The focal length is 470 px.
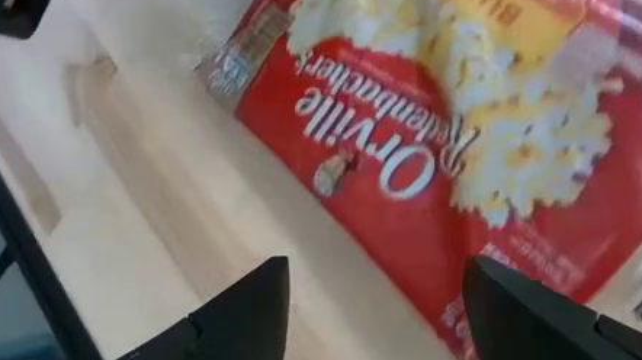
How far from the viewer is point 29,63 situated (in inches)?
10.25

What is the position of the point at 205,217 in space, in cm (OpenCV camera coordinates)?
(-4.9, 1.6, 20.2)

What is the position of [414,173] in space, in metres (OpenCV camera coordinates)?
(0.031, -0.002, 0.154)

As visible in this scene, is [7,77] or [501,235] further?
[7,77]

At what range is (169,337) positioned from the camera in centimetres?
6.9

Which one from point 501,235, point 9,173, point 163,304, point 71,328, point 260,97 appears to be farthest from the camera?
point 9,173

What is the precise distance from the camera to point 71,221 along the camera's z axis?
23.9cm

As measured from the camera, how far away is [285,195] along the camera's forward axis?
184 millimetres

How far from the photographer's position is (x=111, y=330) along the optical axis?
0.225 metres

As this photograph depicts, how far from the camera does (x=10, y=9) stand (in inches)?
5.52

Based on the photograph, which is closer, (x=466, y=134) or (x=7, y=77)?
(x=466, y=134)

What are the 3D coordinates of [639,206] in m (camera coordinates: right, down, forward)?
(0.088, 0.007, 0.126)

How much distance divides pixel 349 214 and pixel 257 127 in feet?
0.173

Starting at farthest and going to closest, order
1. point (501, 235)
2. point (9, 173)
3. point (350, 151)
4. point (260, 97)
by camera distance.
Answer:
point (9, 173) > point (260, 97) > point (350, 151) > point (501, 235)

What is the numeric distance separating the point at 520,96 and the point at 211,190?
0.125m

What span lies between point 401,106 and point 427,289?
0.199ft

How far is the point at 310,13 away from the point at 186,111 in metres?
0.070

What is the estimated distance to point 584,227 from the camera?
13.1 cm

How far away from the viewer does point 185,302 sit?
206 millimetres

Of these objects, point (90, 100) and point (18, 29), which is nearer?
point (18, 29)

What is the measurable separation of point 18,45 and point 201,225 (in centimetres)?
15.9

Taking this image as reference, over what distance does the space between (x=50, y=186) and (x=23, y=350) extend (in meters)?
0.087

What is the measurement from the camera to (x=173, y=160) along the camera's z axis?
211 millimetres
